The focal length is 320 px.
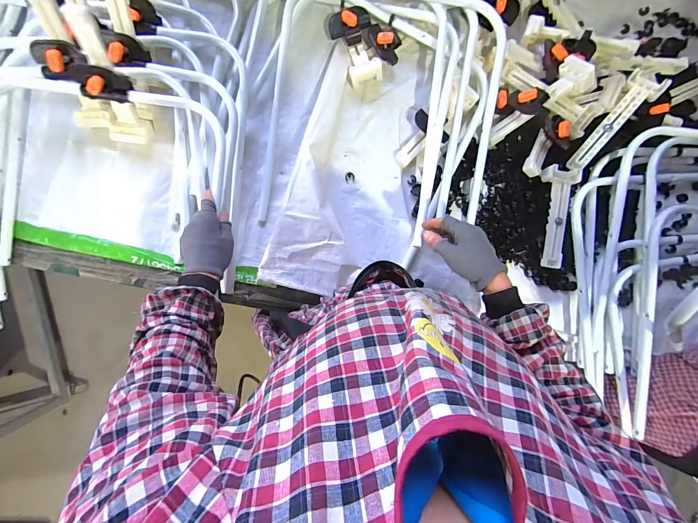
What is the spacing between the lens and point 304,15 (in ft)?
2.078

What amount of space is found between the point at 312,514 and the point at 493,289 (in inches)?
14.30

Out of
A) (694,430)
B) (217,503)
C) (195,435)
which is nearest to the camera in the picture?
(217,503)

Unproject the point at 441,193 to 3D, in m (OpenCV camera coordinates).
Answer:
(0.175, -0.128, 0.600)

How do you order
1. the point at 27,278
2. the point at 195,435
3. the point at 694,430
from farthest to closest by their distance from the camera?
the point at 27,278 → the point at 694,430 → the point at 195,435

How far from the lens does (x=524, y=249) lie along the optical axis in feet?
2.134

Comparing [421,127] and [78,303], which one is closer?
[421,127]

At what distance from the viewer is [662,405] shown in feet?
1.926

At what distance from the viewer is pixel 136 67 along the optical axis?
0.528 meters

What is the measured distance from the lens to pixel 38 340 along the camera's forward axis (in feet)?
3.994

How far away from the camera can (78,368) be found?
1.362 metres

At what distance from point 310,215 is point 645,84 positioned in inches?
26.37

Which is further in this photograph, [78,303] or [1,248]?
[78,303]

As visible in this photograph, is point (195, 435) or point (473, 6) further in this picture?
point (473, 6)

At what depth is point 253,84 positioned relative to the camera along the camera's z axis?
23.80 inches

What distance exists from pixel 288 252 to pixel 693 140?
827 millimetres

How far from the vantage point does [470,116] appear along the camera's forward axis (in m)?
0.644

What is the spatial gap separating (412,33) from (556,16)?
30.1cm

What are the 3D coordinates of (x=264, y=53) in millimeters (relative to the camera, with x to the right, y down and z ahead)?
(-167, -412, 627)

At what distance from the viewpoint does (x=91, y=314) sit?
4.582ft

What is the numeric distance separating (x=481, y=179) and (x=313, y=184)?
327 millimetres

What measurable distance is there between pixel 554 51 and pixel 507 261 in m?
0.415

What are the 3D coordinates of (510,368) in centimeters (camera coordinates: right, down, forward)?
(12.4, 8.2, 24.3)
